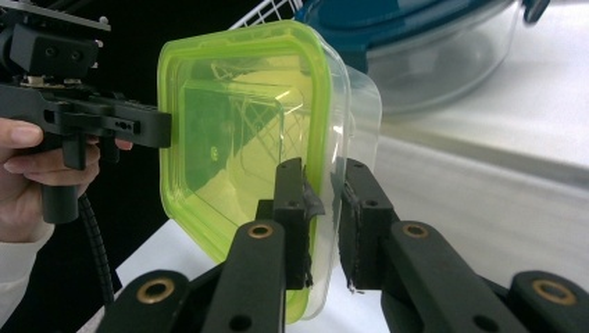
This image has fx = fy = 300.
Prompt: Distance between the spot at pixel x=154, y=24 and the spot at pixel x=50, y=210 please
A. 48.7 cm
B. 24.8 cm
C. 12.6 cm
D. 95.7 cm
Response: D

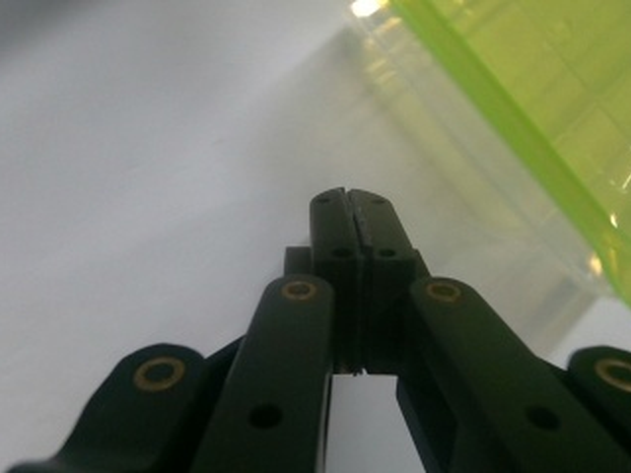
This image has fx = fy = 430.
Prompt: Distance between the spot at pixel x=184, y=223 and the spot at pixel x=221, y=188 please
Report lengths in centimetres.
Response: 1.4 cm

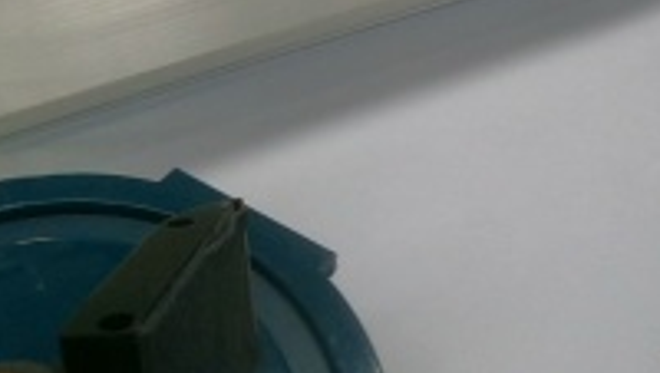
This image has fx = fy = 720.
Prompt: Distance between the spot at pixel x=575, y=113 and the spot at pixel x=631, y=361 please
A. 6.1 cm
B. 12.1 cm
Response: B

